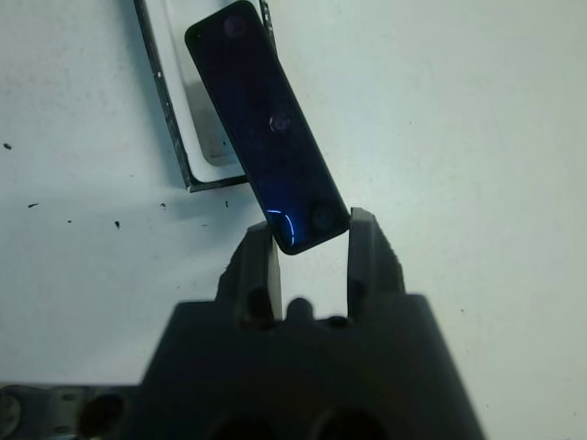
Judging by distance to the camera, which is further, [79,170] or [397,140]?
[397,140]

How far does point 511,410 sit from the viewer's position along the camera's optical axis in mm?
264

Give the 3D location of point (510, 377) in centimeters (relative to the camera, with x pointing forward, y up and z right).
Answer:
(25.4, -14.9, 20.5)

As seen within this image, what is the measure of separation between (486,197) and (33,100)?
26.3cm

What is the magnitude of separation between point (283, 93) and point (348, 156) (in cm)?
7.1

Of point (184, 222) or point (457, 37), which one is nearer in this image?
point (184, 222)

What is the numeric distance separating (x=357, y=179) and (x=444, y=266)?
98mm

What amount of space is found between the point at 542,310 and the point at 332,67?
0.29m

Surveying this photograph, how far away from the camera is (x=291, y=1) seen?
0.14m

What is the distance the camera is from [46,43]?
11.8cm

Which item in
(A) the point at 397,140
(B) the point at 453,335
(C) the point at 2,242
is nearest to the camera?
(C) the point at 2,242

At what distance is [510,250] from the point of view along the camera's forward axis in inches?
8.88

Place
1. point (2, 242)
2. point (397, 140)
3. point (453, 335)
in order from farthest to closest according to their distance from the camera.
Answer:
point (453, 335) → point (397, 140) → point (2, 242)

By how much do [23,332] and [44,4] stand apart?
136mm

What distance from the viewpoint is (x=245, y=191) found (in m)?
0.15

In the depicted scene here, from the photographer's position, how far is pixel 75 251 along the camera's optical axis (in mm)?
130

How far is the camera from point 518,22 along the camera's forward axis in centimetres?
19.4

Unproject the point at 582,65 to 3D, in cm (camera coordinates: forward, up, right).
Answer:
(22.5, 13.0, 24.1)

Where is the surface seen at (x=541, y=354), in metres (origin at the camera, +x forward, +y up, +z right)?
(0.267, -0.134, 0.248)

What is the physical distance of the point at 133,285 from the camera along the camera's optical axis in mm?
139

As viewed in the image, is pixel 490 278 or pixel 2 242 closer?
pixel 2 242

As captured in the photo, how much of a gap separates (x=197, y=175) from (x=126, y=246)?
4.9 cm

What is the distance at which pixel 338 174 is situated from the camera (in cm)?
16.5
